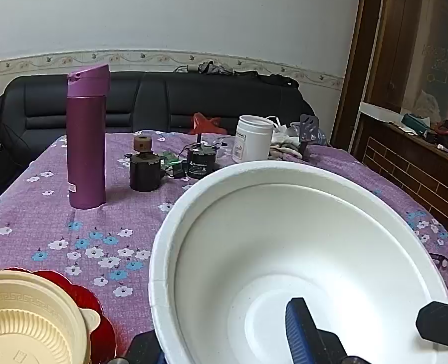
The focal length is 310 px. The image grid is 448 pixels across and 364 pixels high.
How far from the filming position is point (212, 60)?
70.58 inches

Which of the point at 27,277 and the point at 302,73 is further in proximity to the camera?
the point at 302,73

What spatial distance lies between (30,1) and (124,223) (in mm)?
1818

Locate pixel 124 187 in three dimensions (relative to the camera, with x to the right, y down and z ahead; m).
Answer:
(-0.183, 0.007, 0.544)

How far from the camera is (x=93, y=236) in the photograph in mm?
397

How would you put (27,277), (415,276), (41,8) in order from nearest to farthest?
(415,276) < (27,277) < (41,8)

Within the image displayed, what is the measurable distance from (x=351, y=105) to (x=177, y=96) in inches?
41.99

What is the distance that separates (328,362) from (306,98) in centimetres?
208.9

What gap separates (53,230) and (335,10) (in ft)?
6.981

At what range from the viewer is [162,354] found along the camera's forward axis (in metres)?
0.082

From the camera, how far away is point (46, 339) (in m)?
0.198

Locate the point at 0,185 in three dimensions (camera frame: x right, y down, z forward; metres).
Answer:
(-1.037, -0.023, 1.150)

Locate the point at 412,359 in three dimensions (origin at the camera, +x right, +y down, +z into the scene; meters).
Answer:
(0.094, 0.085, 0.112)

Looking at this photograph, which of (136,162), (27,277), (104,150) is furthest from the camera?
(136,162)

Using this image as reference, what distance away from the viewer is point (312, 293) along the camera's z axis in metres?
0.159

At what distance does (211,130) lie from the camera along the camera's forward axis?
1324mm

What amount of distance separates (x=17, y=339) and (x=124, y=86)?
5.048ft

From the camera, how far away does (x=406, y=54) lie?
1.449 m

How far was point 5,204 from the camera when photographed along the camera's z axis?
1.375 ft

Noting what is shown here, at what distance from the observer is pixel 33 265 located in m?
0.317

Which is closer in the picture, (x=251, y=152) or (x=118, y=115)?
(x=251, y=152)

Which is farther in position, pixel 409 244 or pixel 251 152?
pixel 251 152

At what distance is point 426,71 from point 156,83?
4.847 feet
